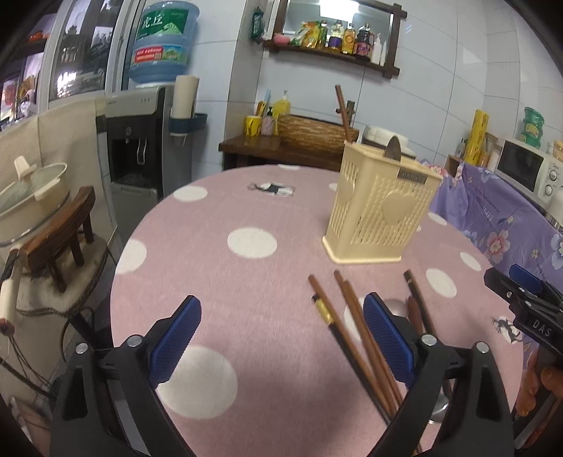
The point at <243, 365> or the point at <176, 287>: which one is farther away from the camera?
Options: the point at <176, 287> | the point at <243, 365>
the point at <176, 287>
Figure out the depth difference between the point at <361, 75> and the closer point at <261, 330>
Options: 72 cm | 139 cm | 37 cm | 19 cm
72 cm
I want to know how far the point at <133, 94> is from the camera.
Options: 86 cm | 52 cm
52 cm
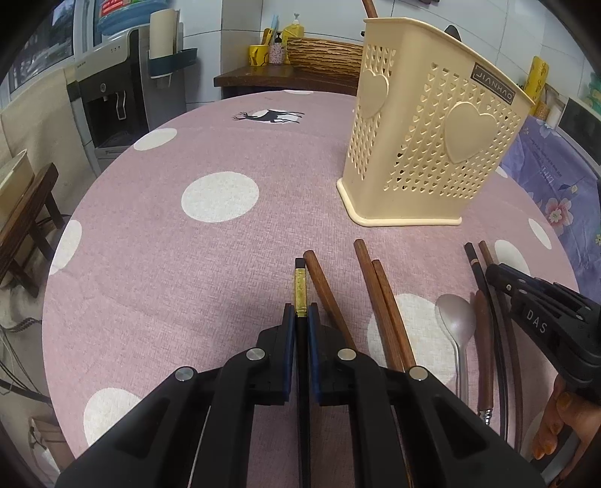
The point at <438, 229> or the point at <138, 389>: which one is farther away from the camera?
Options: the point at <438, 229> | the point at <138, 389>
the point at <438, 229>
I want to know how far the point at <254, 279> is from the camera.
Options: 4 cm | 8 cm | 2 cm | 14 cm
14 cm
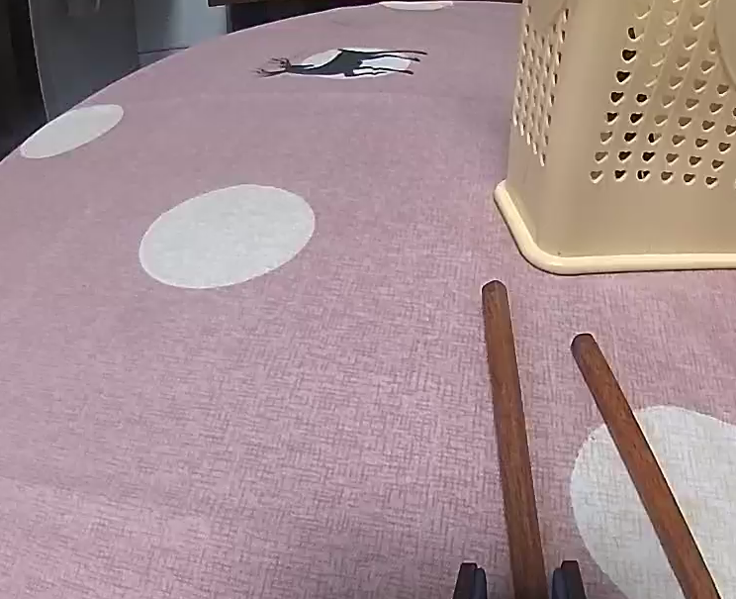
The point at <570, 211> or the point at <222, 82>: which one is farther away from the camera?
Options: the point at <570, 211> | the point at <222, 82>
the point at <222, 82>
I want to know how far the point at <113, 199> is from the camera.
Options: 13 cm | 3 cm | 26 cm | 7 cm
26 cm
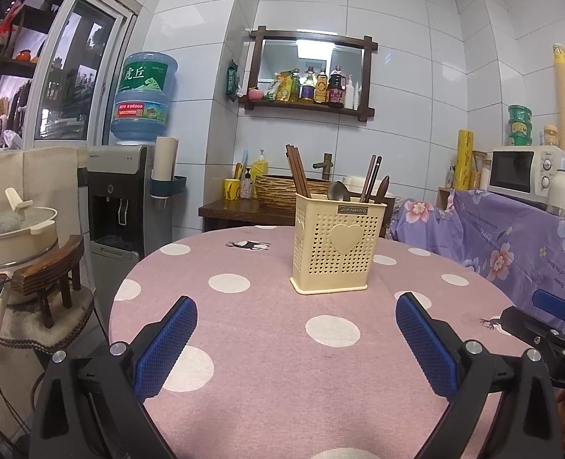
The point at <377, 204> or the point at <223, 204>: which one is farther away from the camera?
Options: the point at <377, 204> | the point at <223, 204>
the point at <223, 204>
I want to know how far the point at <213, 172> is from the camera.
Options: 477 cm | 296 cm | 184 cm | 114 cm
114 cm
